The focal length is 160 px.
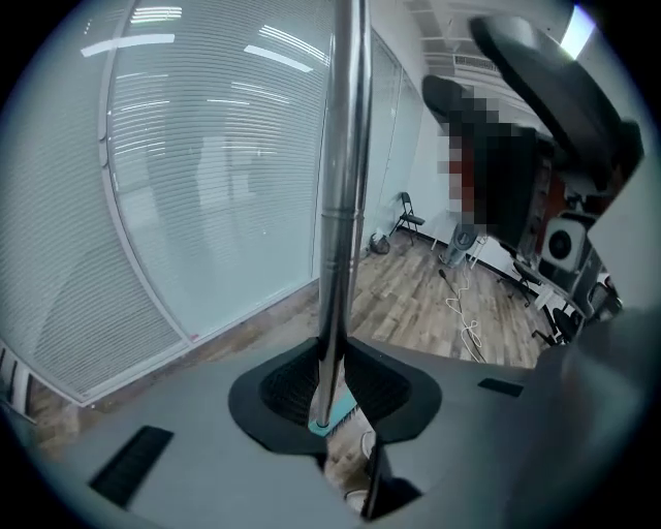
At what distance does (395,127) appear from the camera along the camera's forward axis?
47.95 inches

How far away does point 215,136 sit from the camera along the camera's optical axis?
408mm

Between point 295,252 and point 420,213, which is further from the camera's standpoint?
point 420,213

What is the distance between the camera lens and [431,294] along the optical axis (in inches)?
51.10

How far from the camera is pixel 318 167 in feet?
2.798

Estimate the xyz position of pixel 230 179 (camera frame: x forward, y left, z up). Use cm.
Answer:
(54.2, 42.1, 35.5)

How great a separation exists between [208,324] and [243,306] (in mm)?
236

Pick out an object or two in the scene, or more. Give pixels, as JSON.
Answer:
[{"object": "pole", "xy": [340, 206]}]

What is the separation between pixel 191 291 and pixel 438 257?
102.04 inches

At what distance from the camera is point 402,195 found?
6.987ft

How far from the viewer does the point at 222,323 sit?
788mm

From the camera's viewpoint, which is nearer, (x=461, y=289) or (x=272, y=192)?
(x=272, y=192)

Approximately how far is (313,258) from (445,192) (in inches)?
90.28

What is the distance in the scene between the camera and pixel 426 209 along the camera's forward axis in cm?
224.3

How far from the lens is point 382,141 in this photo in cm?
117.6

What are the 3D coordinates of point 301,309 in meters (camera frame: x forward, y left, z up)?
(1.034, 0.205, -0.315)

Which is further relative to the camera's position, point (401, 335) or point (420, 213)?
point (420, 213)

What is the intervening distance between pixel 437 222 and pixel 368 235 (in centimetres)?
143.0
